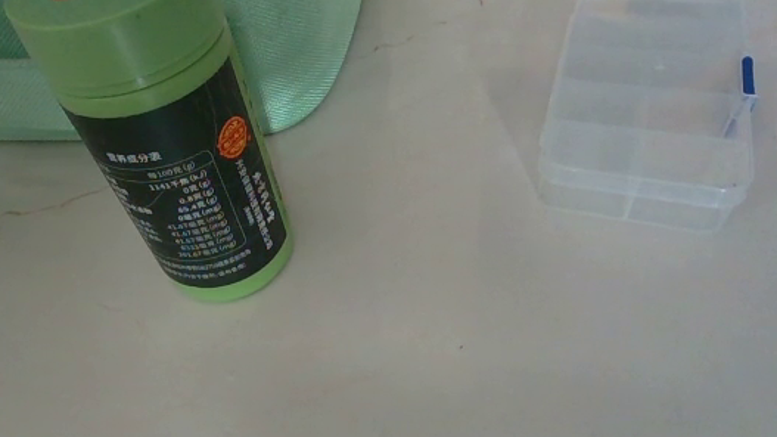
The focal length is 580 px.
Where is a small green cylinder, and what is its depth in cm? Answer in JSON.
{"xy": [118, 16], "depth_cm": 12.4}
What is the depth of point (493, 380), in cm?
17.2
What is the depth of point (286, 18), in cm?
22.4
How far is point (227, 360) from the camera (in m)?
0.190
